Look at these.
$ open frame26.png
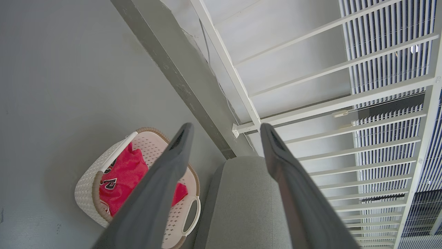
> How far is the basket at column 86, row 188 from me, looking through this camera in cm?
Roughly 31.1 cm.
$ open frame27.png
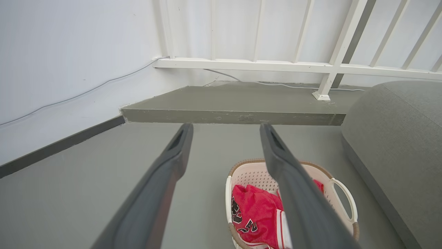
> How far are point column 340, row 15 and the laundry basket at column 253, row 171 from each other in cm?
roughly 93.9 cm
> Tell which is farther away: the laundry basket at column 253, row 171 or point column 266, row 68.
Looks like point column 266, row 68.
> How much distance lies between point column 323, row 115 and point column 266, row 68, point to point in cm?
34.7 cm or so.
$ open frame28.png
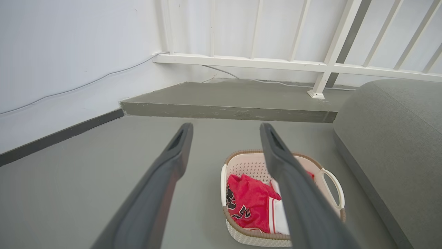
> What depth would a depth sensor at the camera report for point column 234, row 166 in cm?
Close to 49.2 cm.
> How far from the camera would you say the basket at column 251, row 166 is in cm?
The basket at column 251, row 166 sits about 50.9 cm away.
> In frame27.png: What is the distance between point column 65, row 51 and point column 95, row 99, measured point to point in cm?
Approximately 19.9 cm.
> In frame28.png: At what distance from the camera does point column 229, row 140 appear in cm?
Approximately 71.9 cm.
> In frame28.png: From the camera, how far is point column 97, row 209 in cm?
Point column 97, row 209 sits about 47.0 cm away.
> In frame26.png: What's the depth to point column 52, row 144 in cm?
34.7 cm or so.
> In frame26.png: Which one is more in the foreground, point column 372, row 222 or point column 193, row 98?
point column 193, row 98
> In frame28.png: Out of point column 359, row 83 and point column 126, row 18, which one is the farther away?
Point column 359, row 83 is the more distant one.
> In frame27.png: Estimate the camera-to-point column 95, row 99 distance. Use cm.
Around 66.8 cm.
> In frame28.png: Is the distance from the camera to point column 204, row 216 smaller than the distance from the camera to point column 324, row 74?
yes
